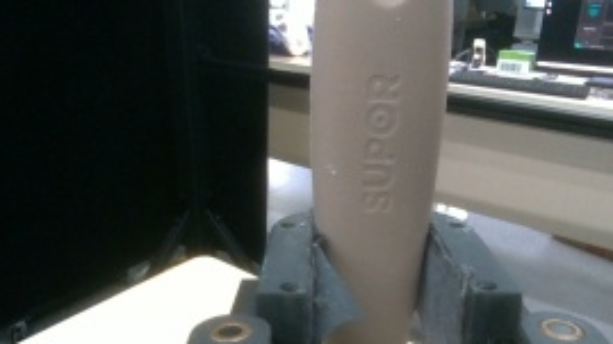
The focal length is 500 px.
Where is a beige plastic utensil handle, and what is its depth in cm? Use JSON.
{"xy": [381, 26], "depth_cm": 8.0}
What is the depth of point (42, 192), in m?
1.335
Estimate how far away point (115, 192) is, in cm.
152.2
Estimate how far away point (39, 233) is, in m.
1.365
